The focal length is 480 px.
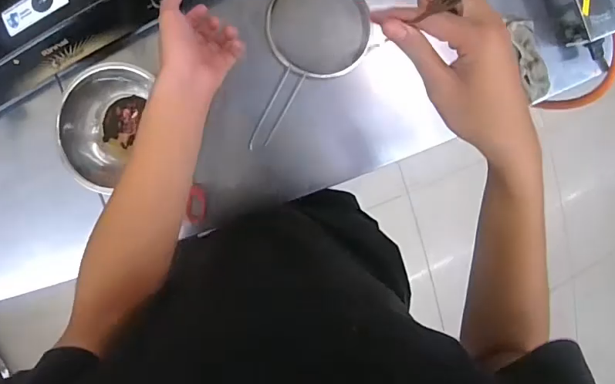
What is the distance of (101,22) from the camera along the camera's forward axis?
0.689 meters

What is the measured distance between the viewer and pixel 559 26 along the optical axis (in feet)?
2.333

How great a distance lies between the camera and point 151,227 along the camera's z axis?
430 millimetres

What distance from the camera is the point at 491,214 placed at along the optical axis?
37.8cm

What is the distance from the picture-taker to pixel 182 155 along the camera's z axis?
17.68 inches

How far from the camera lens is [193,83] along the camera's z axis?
0.456 metres
